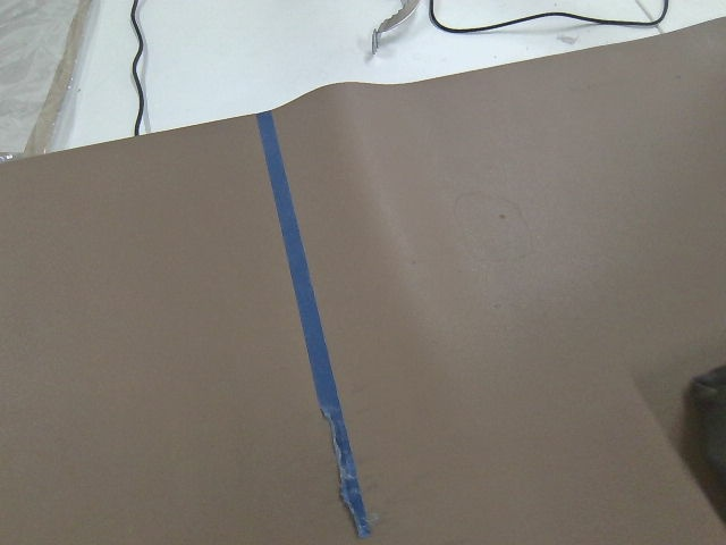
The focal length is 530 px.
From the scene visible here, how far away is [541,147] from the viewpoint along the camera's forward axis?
13.05 inches

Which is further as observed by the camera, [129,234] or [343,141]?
[343,141]

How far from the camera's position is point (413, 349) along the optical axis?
0.889 ft

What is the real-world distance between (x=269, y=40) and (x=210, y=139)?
245 millimetres

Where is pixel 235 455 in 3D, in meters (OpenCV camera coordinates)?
(-0.060, 0.085, 0.249)

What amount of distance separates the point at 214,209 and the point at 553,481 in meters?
0.231

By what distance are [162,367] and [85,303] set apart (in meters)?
0.060

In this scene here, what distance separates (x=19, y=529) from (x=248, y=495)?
0.103m

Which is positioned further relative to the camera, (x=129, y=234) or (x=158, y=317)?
(x=129, y=234)

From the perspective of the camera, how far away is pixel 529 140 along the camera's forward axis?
13.14 inches

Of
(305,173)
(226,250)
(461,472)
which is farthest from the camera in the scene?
(305,173)

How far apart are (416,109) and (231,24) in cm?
29.9

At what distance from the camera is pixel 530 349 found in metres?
0.270

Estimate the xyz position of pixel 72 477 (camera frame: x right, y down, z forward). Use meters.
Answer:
(-0.136, 0.094, 0.245)

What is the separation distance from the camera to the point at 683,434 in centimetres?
25.0

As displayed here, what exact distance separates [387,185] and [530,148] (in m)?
0.094

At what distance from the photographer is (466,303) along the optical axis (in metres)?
0.282

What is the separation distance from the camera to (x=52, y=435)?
0.833 ft

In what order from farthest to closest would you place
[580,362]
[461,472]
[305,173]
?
[305,173] > [580,362] > [461,472]

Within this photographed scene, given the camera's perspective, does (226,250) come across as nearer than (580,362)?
No

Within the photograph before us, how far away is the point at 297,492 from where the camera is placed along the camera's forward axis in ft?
0.790

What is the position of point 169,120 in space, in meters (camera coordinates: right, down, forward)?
(-0.176, -0.141, 0.480)

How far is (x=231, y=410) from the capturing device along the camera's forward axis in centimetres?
25.8
